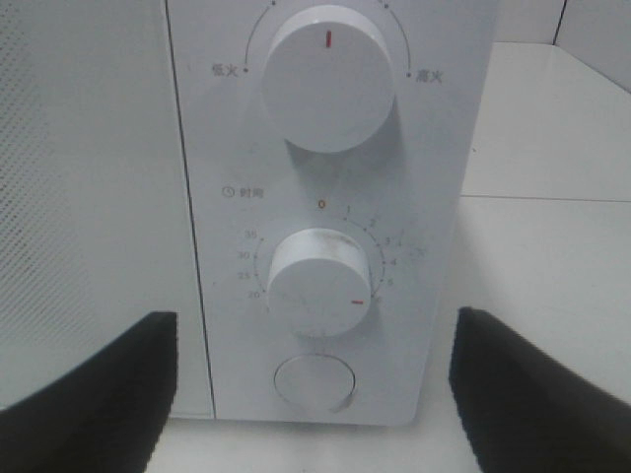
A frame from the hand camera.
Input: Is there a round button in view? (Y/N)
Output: Y
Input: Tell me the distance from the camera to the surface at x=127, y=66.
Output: It's roughly 0.154 m from the lens.
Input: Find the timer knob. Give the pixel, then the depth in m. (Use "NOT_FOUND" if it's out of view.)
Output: x=319, y=280, 0.172 m
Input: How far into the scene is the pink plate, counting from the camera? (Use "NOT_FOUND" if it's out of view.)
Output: NOT_FOUND
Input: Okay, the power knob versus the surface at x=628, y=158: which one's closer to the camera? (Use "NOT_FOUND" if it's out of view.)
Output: The power knob is nearer the lens.
